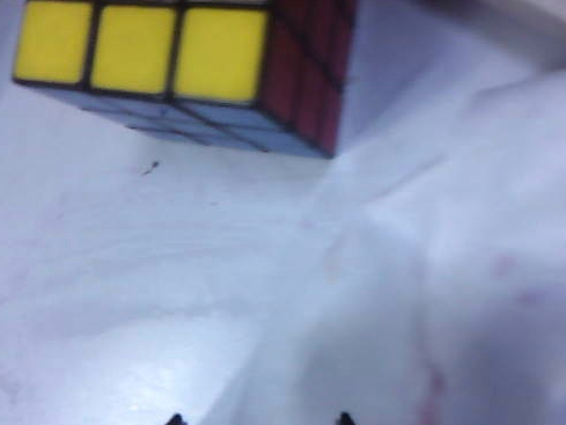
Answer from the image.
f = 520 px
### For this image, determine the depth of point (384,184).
About 5.8 in.

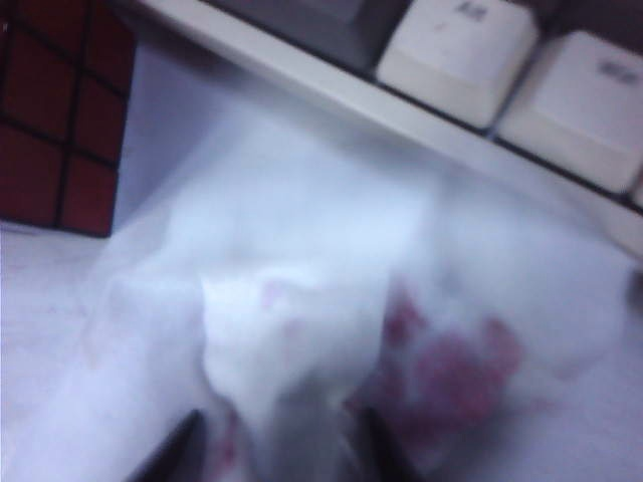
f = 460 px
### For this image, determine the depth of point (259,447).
About 4.3 in.

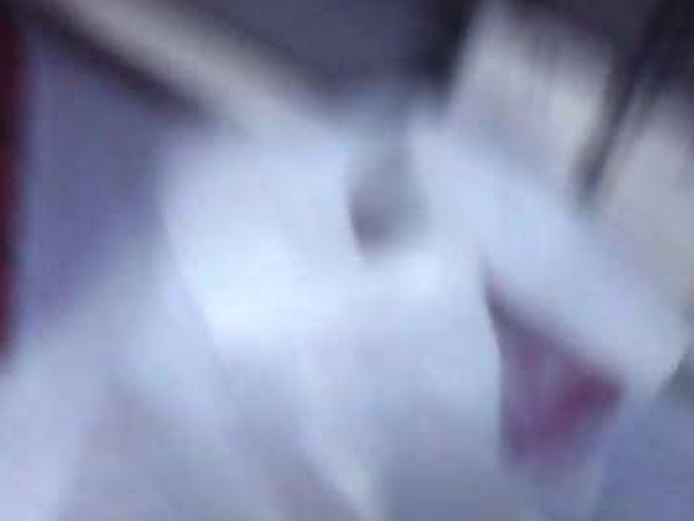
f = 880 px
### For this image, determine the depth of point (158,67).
About 5.5 in.

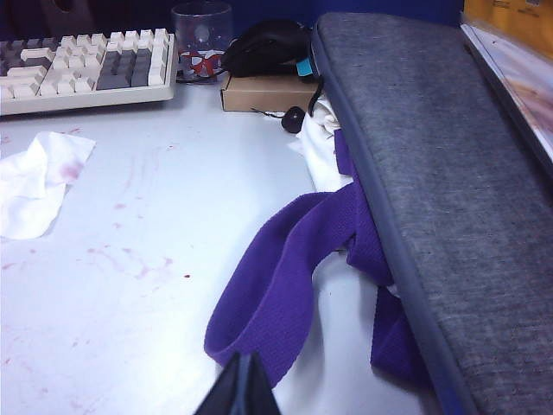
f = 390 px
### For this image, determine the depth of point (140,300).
About 10.3 in.

